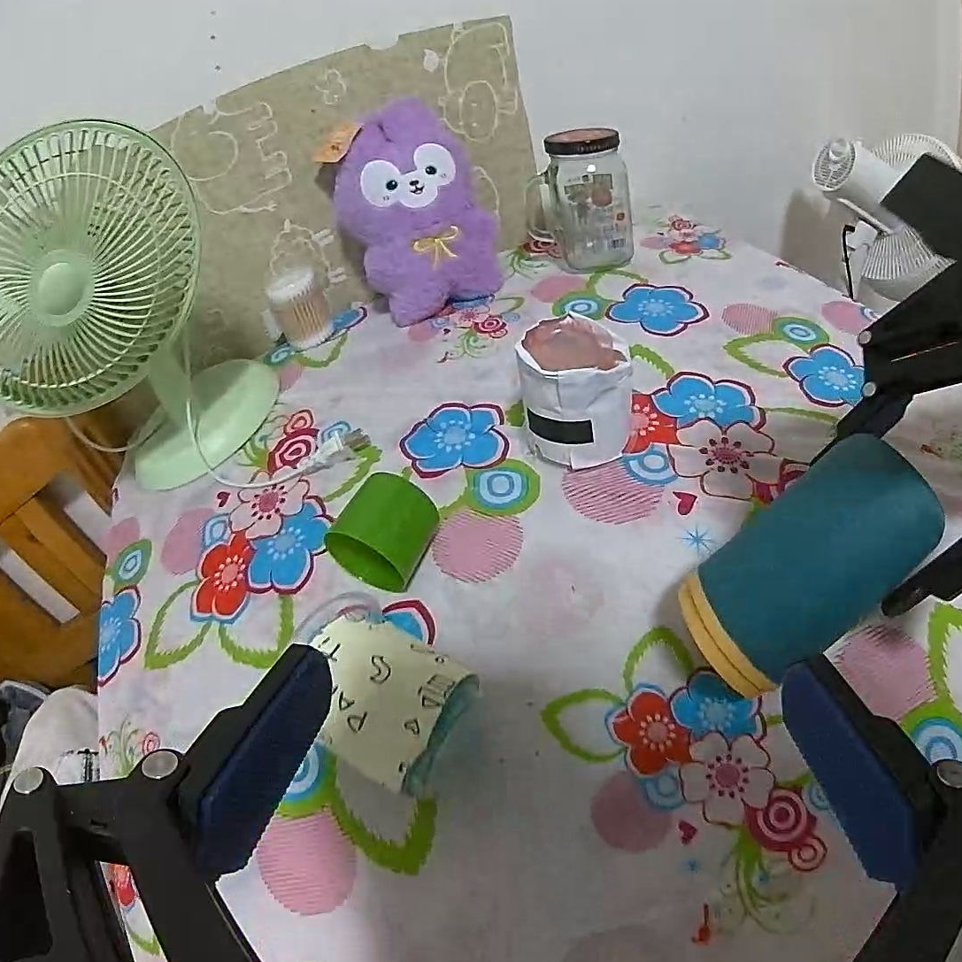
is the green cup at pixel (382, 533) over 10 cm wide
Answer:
No
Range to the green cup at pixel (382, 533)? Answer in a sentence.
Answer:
The green cup at pixel (382, 533) lies at roughly 27.1 cm from the camera.
